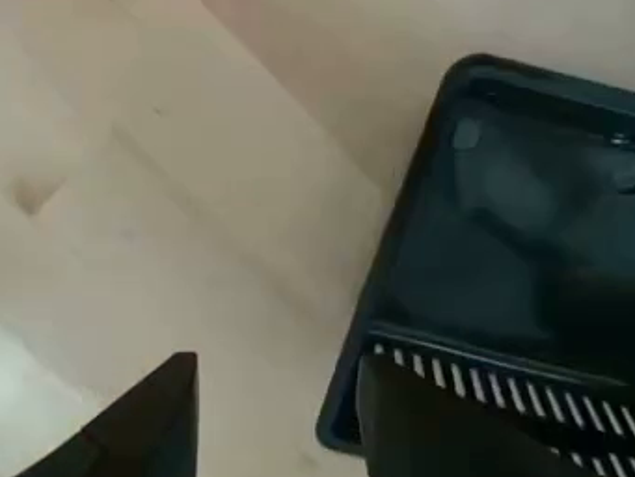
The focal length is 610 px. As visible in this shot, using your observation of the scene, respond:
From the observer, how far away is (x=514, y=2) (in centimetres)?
17.5

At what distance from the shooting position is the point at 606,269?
0.198 meters

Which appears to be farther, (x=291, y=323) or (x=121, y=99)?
(x=291, y=323)

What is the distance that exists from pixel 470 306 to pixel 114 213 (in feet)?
0.397

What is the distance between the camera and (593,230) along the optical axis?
193 mm

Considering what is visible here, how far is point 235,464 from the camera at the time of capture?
23.6 cm

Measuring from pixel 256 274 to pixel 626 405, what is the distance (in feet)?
0.429

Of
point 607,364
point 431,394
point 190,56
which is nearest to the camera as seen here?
point 431,394

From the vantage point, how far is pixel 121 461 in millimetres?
60

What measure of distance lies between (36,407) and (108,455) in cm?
19.8

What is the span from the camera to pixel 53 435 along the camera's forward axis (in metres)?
0.235

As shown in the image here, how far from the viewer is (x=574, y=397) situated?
207mm

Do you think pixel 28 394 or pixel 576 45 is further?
pixel 28 394

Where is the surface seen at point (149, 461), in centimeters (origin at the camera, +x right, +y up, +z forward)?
(-1.8, -2.4, 6.1)

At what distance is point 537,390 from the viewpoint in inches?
8.07

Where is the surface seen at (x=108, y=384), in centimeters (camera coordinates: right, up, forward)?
(-8.2, -5.7, 22.4)

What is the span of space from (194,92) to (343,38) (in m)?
0.046

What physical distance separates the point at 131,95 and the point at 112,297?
0.073 m

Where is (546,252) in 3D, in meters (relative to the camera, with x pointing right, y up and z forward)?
(0.069, -0.005, 0.196)

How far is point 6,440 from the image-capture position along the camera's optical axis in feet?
0.779

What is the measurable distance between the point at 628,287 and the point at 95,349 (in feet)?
0.598

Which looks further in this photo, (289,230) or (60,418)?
(60,418)

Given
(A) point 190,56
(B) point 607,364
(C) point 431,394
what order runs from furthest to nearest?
1. (B) point 607,364
2. (A) point 190,56
3. (C) point 431,394
